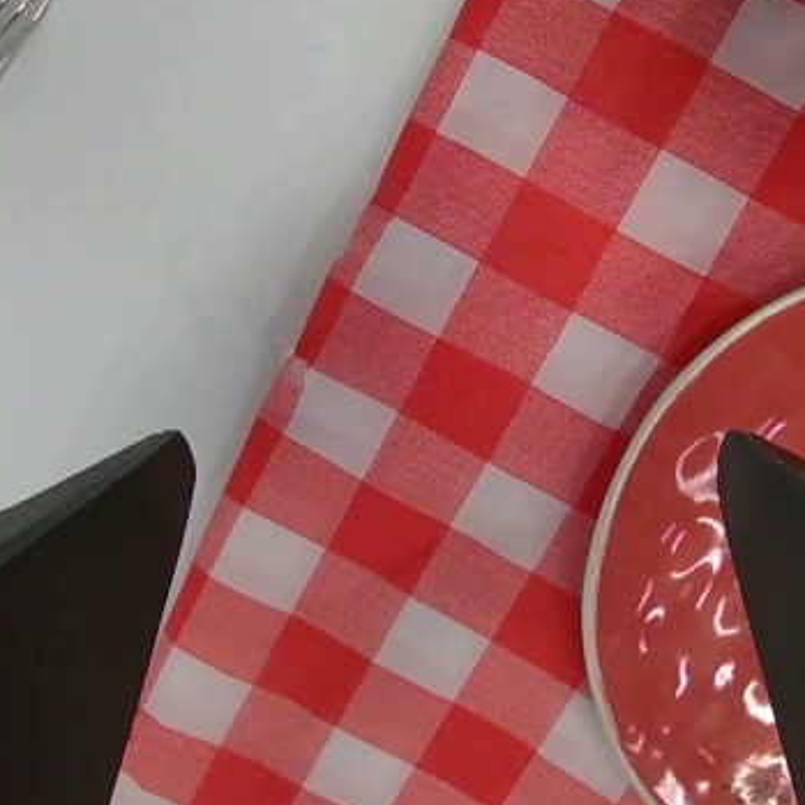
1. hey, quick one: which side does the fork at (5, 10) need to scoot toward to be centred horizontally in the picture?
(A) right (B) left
(A) right
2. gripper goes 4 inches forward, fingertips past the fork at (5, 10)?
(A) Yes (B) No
(B) No
